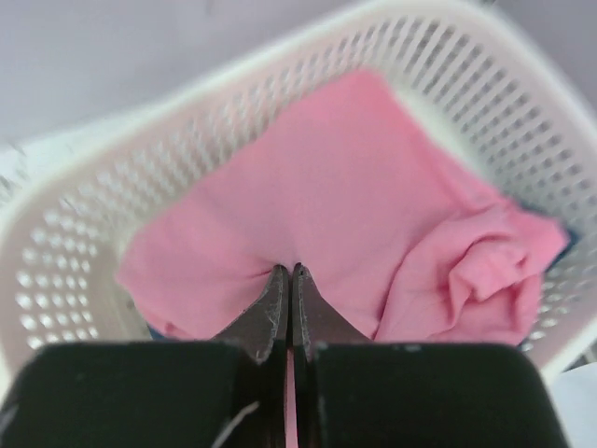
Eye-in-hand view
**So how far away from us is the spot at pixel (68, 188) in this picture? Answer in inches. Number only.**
7.5

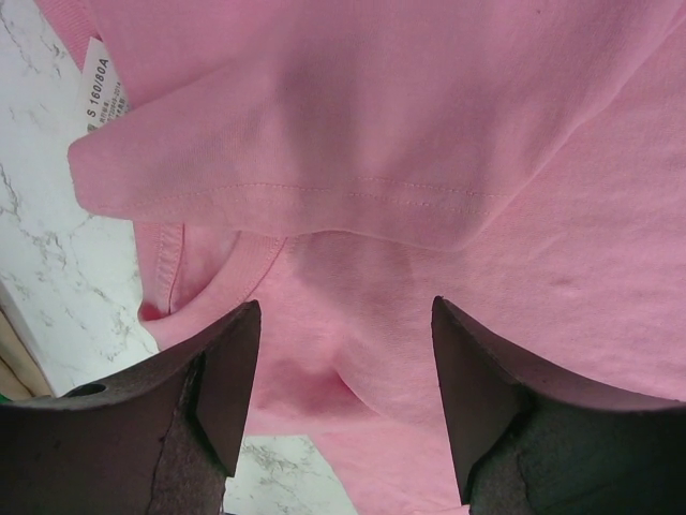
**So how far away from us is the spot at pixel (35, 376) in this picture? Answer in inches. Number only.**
10.3

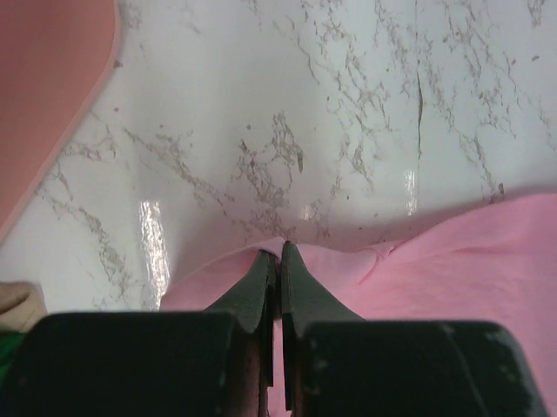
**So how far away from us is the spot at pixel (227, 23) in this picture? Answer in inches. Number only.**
12.1

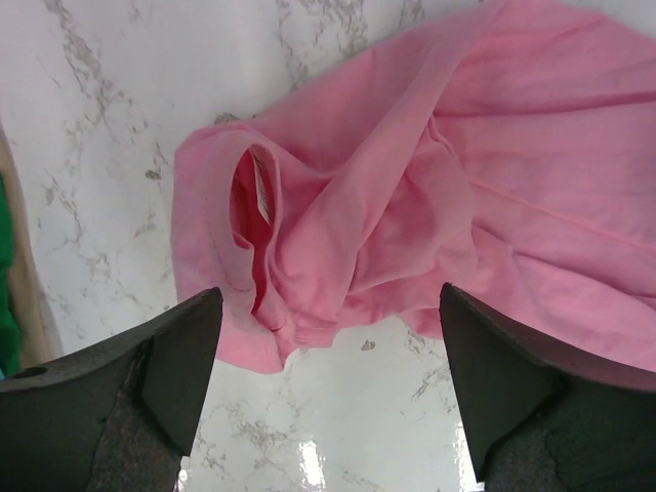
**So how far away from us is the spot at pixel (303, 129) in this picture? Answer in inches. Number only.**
9.9

